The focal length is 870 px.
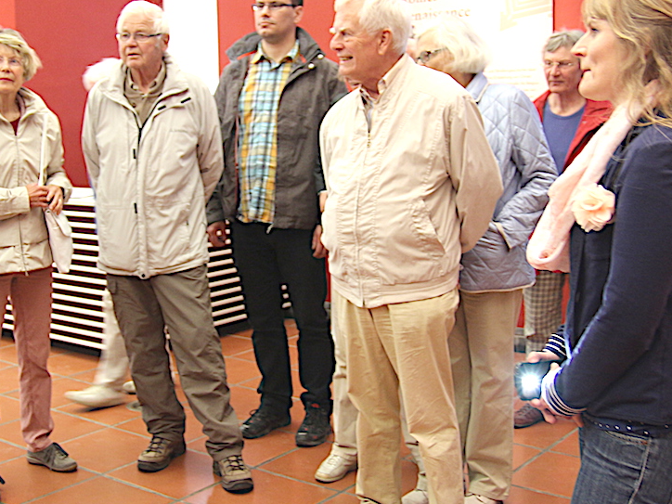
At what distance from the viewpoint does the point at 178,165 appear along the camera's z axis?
352cm

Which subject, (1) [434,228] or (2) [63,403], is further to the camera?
(2) [63,403]

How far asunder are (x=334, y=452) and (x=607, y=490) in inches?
84.1

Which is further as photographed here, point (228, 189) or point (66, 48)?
point (66, 48)

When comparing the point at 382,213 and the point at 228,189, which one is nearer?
the point at 382,213

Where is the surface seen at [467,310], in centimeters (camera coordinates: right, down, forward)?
(50, 22, 333)

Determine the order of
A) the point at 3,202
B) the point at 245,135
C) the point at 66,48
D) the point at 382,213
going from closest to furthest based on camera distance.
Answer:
the point at 382,213, the point at 3,202, the point at 245,135, the point at 66,48

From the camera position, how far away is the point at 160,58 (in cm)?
359

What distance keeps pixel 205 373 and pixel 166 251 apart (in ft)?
1.79

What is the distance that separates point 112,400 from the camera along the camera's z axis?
4722mm

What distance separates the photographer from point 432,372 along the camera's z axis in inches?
112

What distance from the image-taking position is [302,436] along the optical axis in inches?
161

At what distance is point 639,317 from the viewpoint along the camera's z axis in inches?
64.0

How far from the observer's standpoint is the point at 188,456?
13.1ft

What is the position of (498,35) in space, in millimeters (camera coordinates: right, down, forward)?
(1052, -1401, 5661)

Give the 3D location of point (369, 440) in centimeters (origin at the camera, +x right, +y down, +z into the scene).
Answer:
(12, 66, 305)

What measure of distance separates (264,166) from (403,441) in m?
1.41

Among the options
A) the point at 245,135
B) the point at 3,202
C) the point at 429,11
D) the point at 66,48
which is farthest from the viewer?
the point at 66,48

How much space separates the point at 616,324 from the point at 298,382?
3657mm

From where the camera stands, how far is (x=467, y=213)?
2.90 meters

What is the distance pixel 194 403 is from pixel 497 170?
1.65 metres

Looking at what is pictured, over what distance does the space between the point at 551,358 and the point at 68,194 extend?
8.20 ft

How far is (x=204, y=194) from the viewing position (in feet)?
12.5
